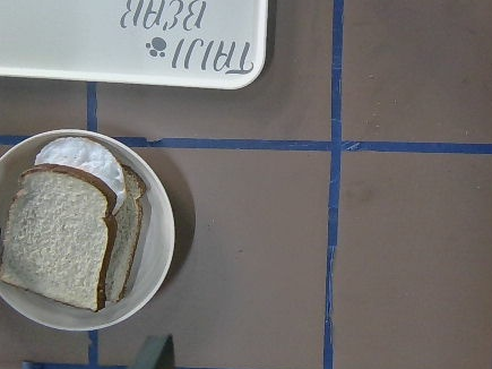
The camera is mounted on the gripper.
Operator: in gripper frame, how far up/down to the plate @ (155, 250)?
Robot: down by 0.072 metres
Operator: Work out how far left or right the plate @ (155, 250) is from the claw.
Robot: left by 0.149 metres
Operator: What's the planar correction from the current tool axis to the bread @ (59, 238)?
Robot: left by 0.234 metres and down by 0.053 metres
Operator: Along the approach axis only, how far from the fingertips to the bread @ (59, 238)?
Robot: 0.333 metres
